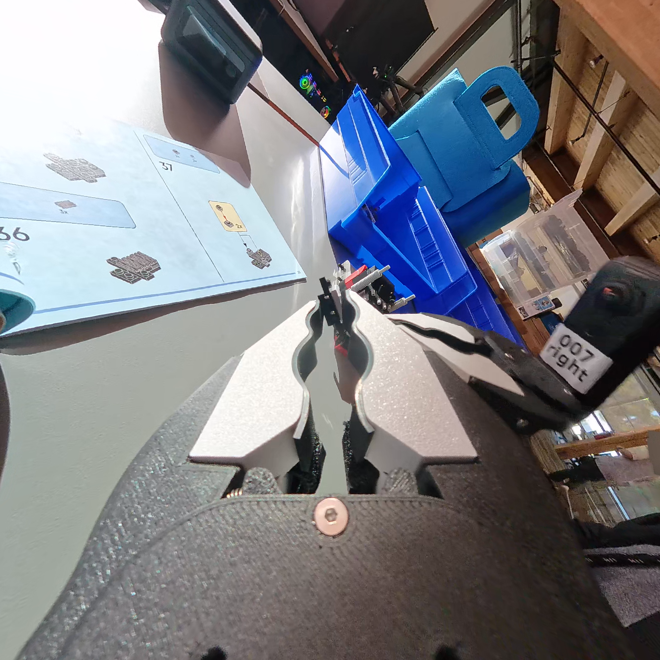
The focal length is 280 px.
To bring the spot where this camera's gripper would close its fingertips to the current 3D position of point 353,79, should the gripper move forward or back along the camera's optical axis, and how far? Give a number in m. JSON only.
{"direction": "forward", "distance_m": 2.798}

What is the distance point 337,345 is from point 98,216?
0.17 m

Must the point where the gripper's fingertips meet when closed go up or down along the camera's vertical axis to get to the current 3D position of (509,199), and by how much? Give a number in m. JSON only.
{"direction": "up", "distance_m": 0.257}

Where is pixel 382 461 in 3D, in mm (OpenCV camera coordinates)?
(13, 33, 70)

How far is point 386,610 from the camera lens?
40 mm

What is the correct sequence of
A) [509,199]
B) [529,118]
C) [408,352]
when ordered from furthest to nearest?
[509,199] > [529,118] > [408,352]

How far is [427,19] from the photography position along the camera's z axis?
11.070ft

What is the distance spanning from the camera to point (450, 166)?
603mm

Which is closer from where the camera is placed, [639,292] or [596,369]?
[639,292]

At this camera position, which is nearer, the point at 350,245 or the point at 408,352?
the point at 408,352

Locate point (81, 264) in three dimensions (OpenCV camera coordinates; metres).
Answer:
(-0.108, -0.029, 0.121)

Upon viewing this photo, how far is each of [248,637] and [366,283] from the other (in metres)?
0.22

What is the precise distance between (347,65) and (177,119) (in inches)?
171.56

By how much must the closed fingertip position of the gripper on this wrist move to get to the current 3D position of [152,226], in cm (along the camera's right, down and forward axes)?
(-10.1, -4.3, 0.6)

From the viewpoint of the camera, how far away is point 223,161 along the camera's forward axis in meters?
0.24

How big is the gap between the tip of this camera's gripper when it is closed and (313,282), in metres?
0.12

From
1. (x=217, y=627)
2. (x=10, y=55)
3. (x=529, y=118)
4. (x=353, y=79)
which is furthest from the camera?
(x=353, y=79)

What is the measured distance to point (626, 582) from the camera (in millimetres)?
195

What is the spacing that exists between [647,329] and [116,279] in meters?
0.27

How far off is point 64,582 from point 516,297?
6.081 feet

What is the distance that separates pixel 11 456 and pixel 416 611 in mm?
119

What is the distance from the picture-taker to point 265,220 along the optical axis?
253 millimetres

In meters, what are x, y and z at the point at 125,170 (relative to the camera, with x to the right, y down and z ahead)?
(-0.119, -0.093, 0.162)

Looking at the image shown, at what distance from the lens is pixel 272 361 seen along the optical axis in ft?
0.30

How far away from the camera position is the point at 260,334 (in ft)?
0.61

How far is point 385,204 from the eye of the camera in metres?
0.60

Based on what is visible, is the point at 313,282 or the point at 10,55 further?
the point at 313,282
